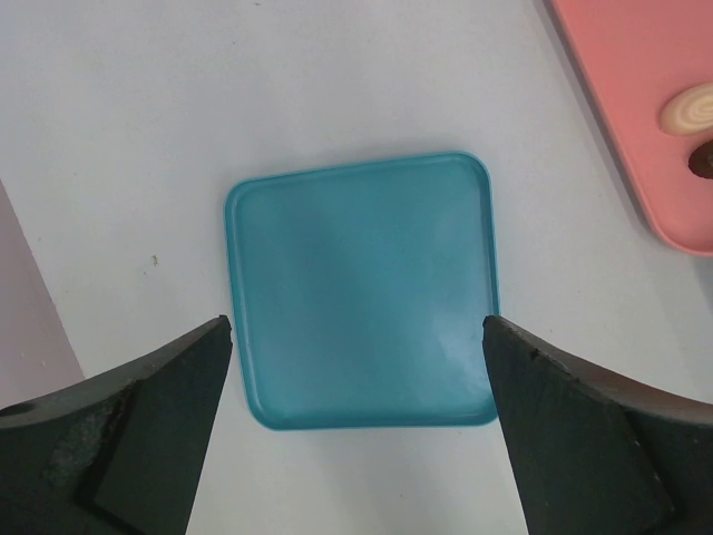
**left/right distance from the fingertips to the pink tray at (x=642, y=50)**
Right by 17.3 cm.

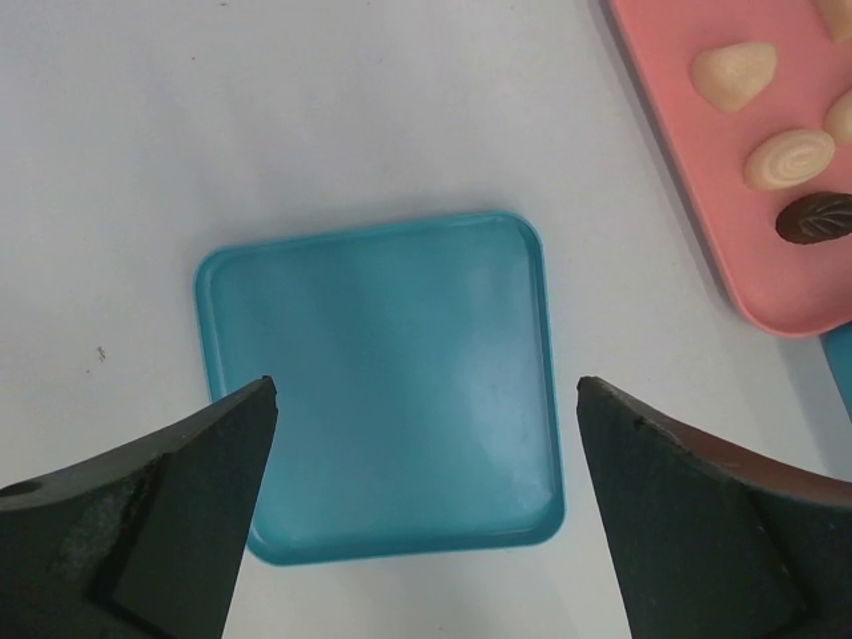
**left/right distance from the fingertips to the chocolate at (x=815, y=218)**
Right by 18.6 cm.

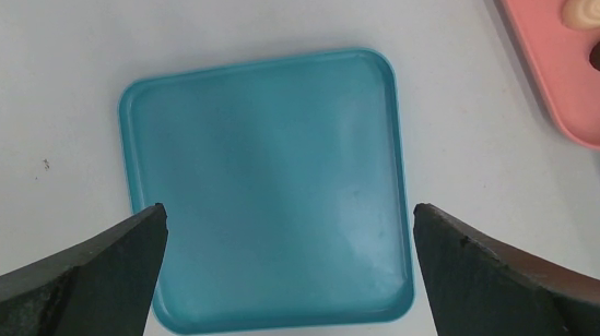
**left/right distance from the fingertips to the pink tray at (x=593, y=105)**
Right by 19.2 cm.

